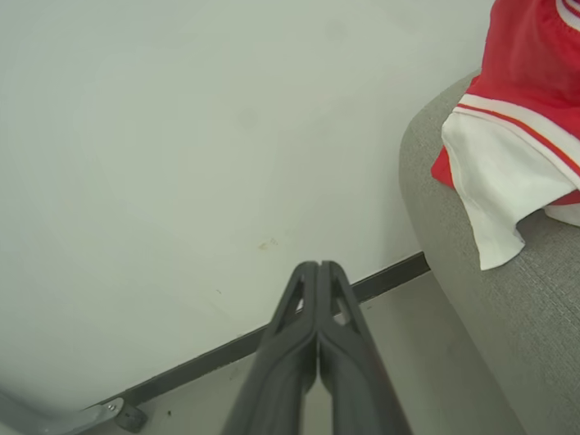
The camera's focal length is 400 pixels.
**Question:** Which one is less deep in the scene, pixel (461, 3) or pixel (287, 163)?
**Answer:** pixel (461, 3)

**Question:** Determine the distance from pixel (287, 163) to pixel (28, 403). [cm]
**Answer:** 75.5

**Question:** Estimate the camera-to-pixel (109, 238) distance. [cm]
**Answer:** 66.4

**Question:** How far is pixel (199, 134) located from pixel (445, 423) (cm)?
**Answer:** 51.7

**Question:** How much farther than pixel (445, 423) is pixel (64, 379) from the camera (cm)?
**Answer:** 32.1

